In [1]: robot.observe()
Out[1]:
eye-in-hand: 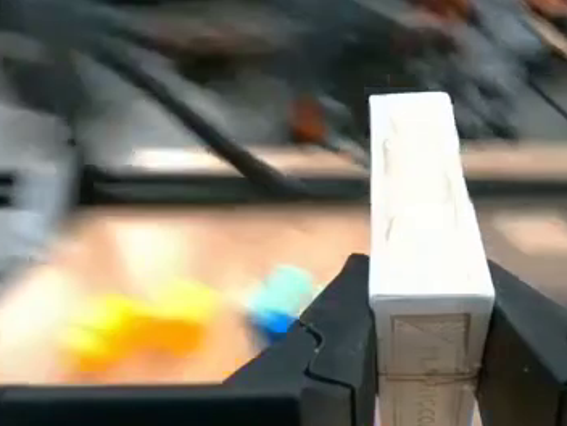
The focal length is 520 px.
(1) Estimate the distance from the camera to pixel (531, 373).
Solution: The depth is 6.3 centimeters.
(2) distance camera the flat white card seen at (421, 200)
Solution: 9.2 centimeters or so.
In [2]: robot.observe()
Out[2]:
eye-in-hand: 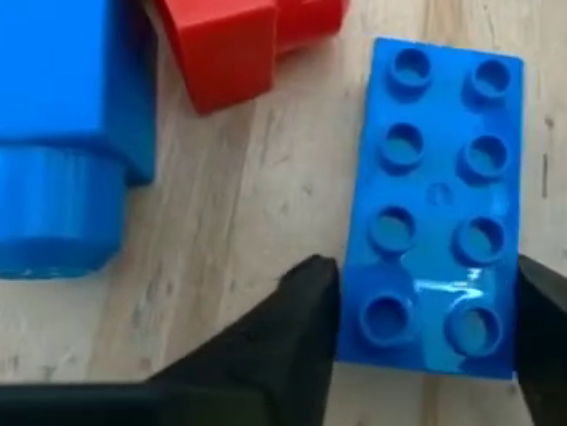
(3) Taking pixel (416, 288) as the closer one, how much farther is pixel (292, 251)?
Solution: Roughly 2.2 centimeters.
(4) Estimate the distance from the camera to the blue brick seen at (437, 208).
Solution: Approximately 9.5 centimeters.
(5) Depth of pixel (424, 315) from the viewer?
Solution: Looks like 9.1 centimeters.
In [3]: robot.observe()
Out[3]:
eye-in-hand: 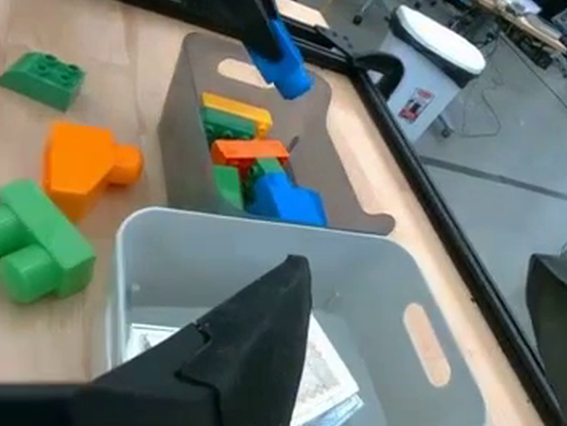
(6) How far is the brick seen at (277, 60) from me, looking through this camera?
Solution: It's 39.6 centimeters away.
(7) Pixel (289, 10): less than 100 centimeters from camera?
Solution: yes
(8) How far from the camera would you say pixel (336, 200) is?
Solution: Depth: 43.2 centimeters.
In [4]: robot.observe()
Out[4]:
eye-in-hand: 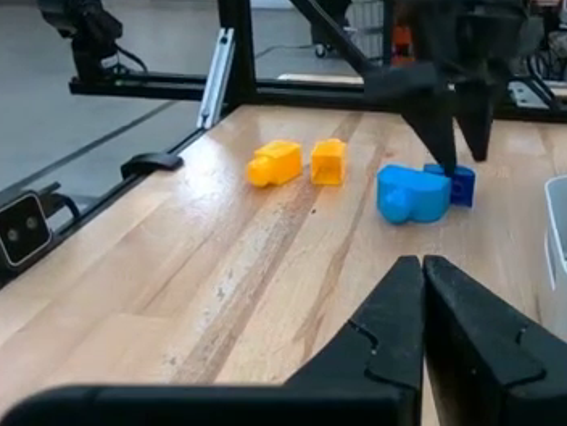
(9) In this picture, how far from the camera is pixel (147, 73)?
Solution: Roughly 89.6 centimeters.
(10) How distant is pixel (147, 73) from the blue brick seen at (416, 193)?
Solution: Around 60.2 centimeters, point to point.
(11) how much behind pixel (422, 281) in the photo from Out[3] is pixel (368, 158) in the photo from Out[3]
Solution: By about 24.3 centimeters.
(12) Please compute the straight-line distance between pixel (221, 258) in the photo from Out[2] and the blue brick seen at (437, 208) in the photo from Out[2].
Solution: The distance is about 4.7 centimeters.
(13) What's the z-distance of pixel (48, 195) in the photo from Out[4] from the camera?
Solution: Somewhere near 46.0 centimeters.
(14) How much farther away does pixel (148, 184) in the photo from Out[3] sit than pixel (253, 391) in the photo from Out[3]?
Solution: Pixel (148, 184) in the photo from Out[3] is 32.9 centimeters farther back.
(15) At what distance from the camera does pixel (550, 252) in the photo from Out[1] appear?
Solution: Approximately 49.1 centimeters.
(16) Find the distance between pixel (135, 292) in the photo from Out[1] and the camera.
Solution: 49.3 centimeters from the camera.
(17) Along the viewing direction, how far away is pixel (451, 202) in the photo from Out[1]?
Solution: It's 9.1 centimeters away.
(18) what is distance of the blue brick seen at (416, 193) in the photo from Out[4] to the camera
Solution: Its depth is about 44.4 centimeters.
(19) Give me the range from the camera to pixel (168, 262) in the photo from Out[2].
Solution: Somewhere near 11.6 centimeters.
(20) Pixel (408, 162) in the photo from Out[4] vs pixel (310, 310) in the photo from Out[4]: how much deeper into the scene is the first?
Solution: Around 20.8 centimeters deeper.
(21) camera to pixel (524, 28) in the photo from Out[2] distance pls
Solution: The camera is 12.2 centimeters from pixel (524, 28) in the photo from Out[2].
